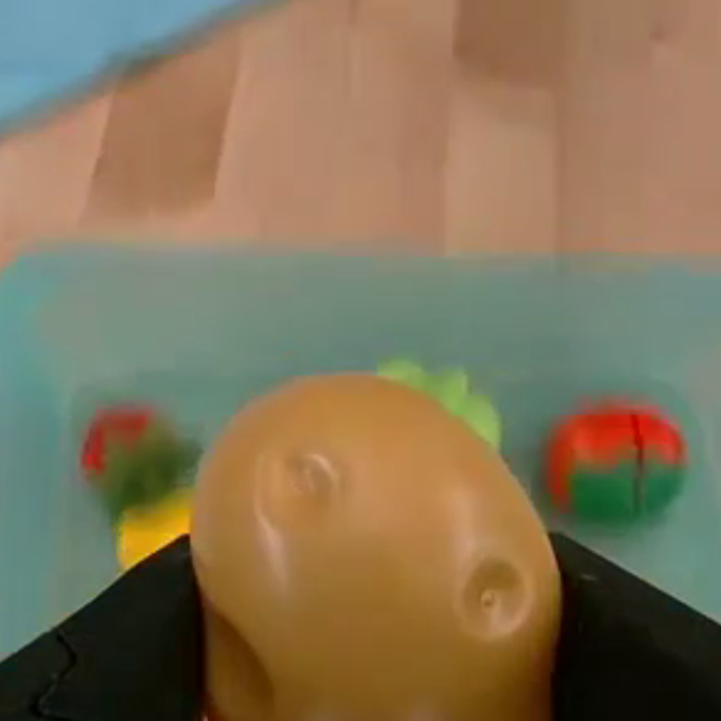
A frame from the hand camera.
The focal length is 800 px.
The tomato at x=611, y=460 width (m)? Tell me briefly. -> In reality, the tomato at x=611, y=460 is 0.043 m wide.
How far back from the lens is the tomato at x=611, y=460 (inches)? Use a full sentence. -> The tomato at x=611, y=460 appears at a camera distance of 9.5 in.
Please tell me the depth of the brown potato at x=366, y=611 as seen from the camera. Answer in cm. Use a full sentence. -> The brown potato at x=366, y=611 is at a depth of 7.9 cm.
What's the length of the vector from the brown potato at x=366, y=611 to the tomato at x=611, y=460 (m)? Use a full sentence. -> The real-world distance between the brown potato at x=366, y=611 and the tomato at x=611, y=460 is approximately 0.185 m.
